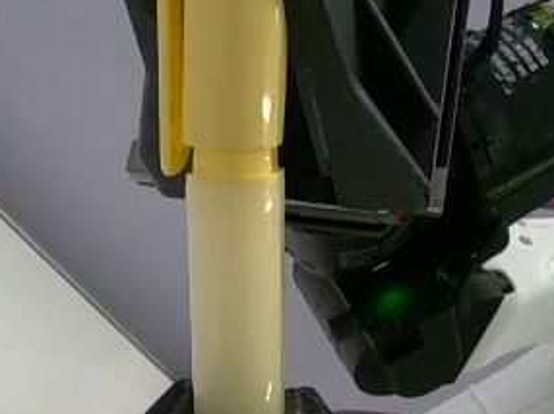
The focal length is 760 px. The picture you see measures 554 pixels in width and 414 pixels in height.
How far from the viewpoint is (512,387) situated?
462 millimetres

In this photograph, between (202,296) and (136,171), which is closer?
(202,296)

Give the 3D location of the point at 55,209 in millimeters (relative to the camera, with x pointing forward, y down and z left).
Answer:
(785, 4, 228)

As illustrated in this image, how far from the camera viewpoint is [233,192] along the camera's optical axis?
11.1cm

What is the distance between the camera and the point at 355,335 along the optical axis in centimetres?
29.8

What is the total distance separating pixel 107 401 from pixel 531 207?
435mm

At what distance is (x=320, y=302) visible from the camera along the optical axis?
31.7 centimetres

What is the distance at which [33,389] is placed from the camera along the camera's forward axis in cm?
56.1

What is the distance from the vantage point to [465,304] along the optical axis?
0.306 m

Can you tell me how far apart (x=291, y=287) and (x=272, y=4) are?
0.667 meters

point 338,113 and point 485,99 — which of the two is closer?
point 338,113

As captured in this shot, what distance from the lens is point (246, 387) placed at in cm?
11.3

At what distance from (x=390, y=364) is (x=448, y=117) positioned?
0.118 metres

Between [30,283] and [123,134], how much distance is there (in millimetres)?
179

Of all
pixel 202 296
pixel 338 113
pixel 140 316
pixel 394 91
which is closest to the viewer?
pixel 202 296

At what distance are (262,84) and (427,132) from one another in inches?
2.93

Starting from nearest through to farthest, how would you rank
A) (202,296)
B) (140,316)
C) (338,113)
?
(202,296) → (338,113) → (140,316)

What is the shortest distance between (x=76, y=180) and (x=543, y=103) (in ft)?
1.935

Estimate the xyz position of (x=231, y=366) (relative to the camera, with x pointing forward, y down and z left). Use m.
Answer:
(0.113, 0.024, 0.007)

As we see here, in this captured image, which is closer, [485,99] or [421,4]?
[421,4]

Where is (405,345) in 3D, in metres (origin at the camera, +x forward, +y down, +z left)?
(0.296, 0.055, -0.051)

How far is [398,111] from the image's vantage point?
175 millimetres

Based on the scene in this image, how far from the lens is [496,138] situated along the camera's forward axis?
0.868 feet
